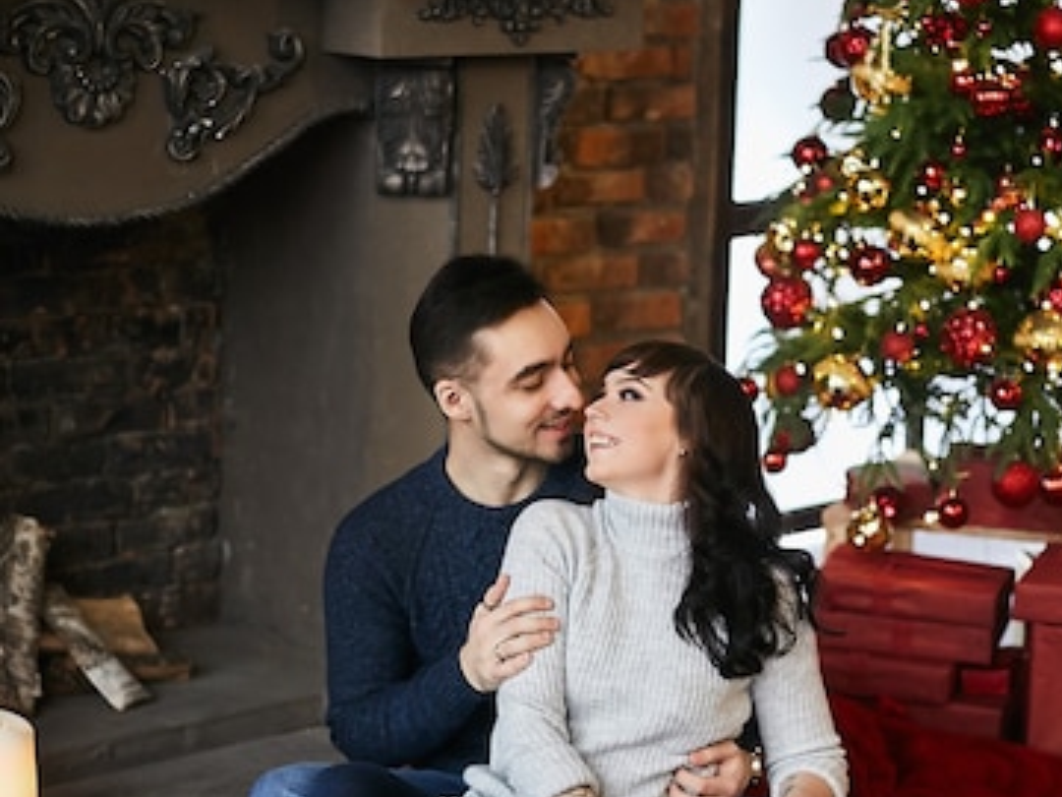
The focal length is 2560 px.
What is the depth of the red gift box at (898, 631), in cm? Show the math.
Endpoints: (817, 626), (998, 649)
Actual size ≈ 31.1 cm
Size in pixels = sqrt((998 - 817)^2 + (649 - 626)^2) = 182 px
Depth = focal length * actual size / size in pixels = 2560 * 31.1 / 182 = 437.5 cm
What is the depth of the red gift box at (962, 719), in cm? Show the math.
Endpoints: (904, 707), (1007, 722)
Actual size ≈ 17.6 cm
Size in pixels = sqrt((1007 - 904)^2 + (722 - 707)^2) = 104 px
Depth = focal length * actual size / size in pixels = 2560 * 17.6 / 104 = 433.2 cm
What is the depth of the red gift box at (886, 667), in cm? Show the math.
Endpoints: (820, 659), (954, 689)
Actual size ≈ 23.3 cm
Size in pixels = sqrt((954 - 820)^2 + (689 - 659)^2) = 137 px
Depth = focal length * actual size / size in pixels = 2560 * 23.3 / 137 = 435.4 cm
